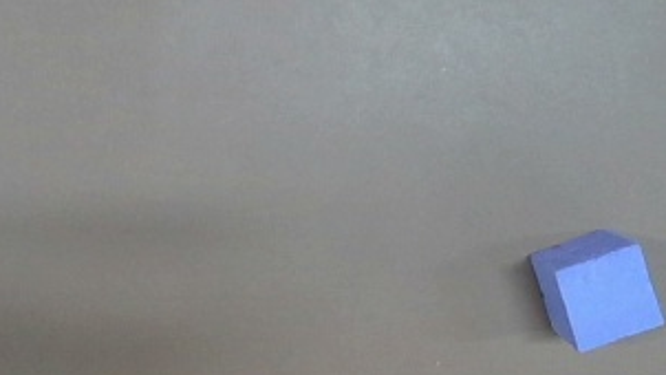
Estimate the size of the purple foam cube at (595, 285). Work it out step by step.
Physical size ≈ 7.4 cm
Edge pixels: (580, 238), (614, 341)
Size in the image = sqrt((614 - 580)^2 + (341 - 238)^2) = 108 px
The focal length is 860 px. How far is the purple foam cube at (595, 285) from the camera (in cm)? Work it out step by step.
Depth = focal length * physical size / size in the image = 860 * 7.4 / 108 = 58.9 cm
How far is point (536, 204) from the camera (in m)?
0.61
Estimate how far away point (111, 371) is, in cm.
64.6
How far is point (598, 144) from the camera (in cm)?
60.2
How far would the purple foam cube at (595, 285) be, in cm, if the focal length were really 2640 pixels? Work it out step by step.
Depth = focal length * physical size / size in the image = 2640 * 7.4 / 108 = 180.9 cm
